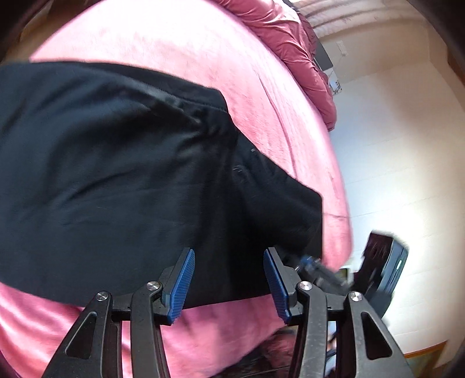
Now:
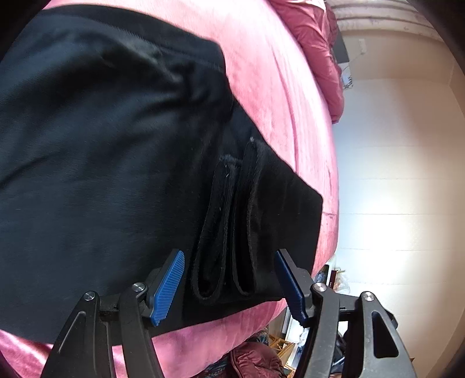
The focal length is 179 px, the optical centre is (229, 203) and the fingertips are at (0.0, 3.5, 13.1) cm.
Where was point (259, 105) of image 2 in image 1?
[256, 129]
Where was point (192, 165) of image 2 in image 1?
[216, 178]
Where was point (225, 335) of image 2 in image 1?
[255, 321]
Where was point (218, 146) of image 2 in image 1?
[231, 164]
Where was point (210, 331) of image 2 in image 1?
[243, 315]
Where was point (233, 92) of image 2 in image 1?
[235, 123]
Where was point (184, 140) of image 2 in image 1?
[209, 162]
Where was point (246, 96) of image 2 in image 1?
[245, 125]
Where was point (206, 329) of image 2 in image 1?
[240, 313]
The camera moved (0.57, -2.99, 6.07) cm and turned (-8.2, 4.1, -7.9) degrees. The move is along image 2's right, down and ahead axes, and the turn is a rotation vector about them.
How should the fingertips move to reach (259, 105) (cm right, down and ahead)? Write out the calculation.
Match in image 1: (256, 129)
Lens distortion: too large to triangulate
Depth by eye ≈ 23.7 cm
Right of the camera ≈ 4.5 cm
Down from the camera ≈ -14.8 cm
From the fingertips = (right, down, depth) − fingertips = (4.5, -14.8, 23.7) − (0.0, 3.5, 13.1) = (4.5, -18.3, 10.6) cm
Is that point where the fingertips would close? no
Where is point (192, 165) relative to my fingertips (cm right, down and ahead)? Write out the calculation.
Match in image 1: (216, 178)
Lens distortion: too large to triangulate
Depth by eye ≈ 13.3 cm
Right of the camera ≈ -2.8 cm
Down from the camera ≈ -3.0 cm
From the fingertips = (right, down, depth) − fingertips = (-2.8, -3.0, 13.3) − (0.0, 3.5, 13.1) = (-2.8, -6.5, 0.2) cm
Is that point where the fingertips would close? no
